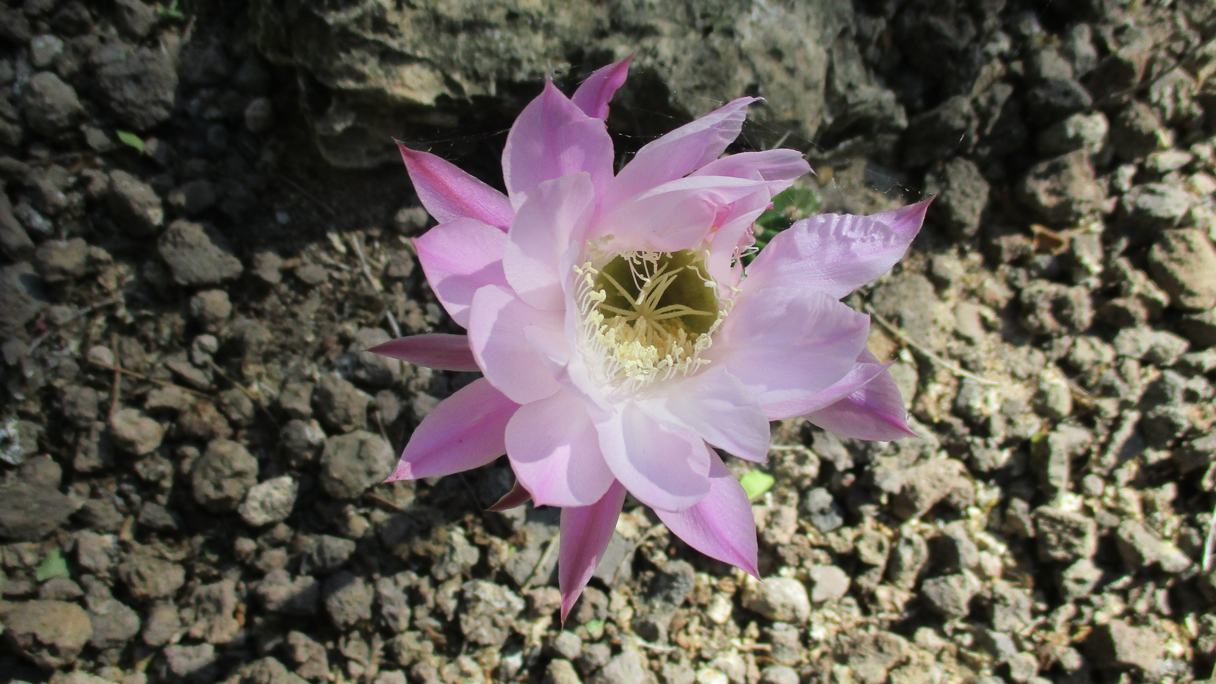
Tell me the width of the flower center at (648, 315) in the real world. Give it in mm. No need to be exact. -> Just about 29 millimeters.
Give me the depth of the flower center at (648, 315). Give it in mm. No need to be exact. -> Somewhere near 191 millimeters.
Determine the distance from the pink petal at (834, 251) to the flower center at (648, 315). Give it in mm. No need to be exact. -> Best guess: 47 millimeters.
